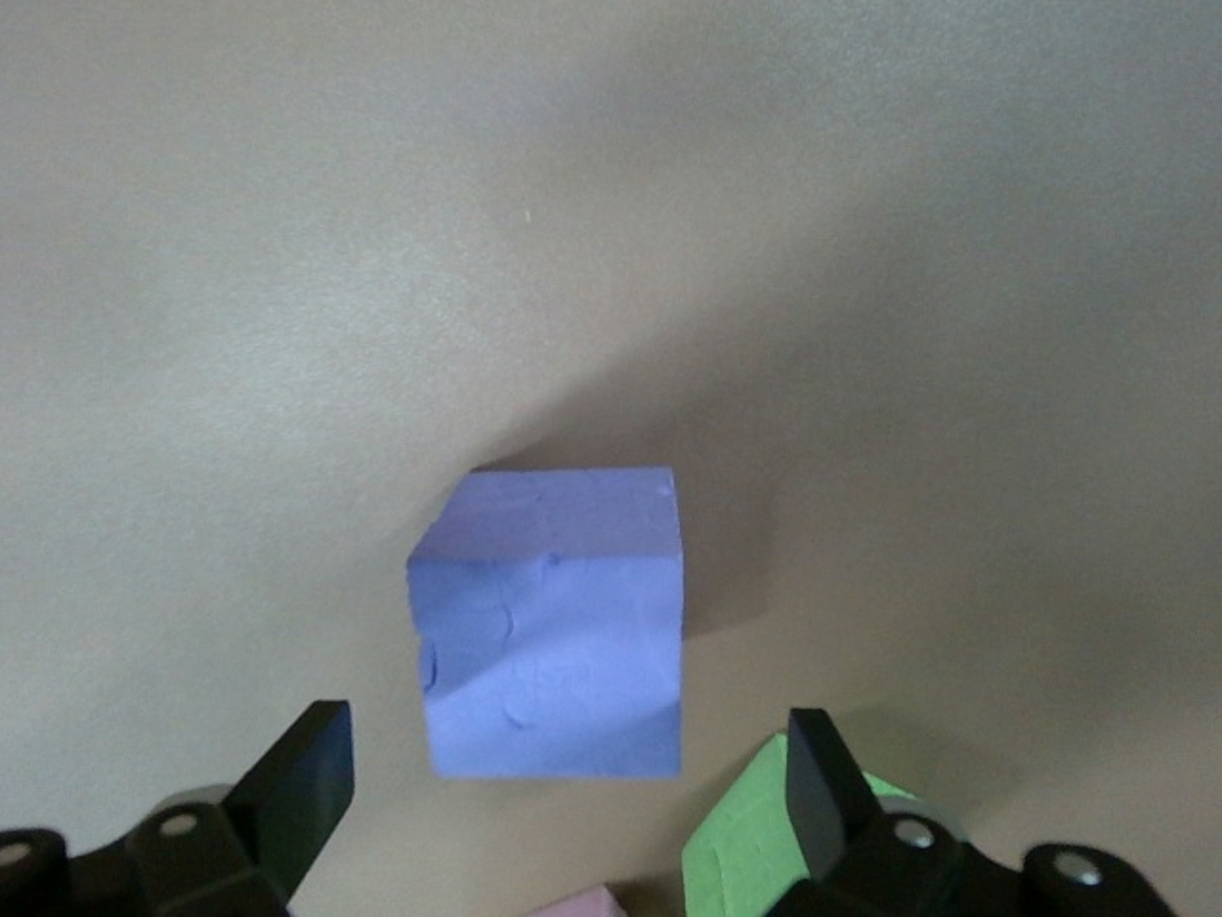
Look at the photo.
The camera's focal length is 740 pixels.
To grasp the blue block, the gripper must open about 6 cm.
